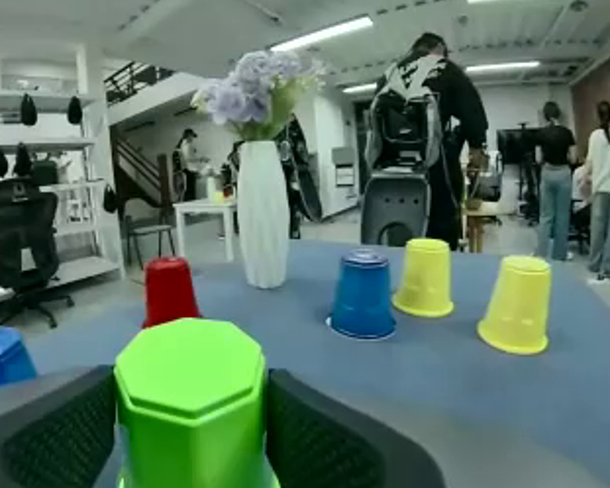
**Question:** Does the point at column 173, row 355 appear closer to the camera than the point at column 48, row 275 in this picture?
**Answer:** yes

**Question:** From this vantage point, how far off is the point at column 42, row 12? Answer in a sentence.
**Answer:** From where the picture was taken, the point at column 42, row 12 is about 64.8 inches away.

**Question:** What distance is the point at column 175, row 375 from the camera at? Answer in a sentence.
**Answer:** Seen from the camera, the point at column 175, row 375 lies at a depth of 3.0 inches.

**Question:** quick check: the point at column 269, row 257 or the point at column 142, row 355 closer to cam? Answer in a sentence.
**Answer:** Between the point at column 269, row 257 and the point at column 142, row 355, the one that comes first in depth is the point at column 142, row 355.

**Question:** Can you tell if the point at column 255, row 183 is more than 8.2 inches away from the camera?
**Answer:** yes

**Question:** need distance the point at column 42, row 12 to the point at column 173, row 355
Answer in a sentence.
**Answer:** The point at column 42, row 12 and the point at column 173, row 355 sit about 146.1 inches from each other.

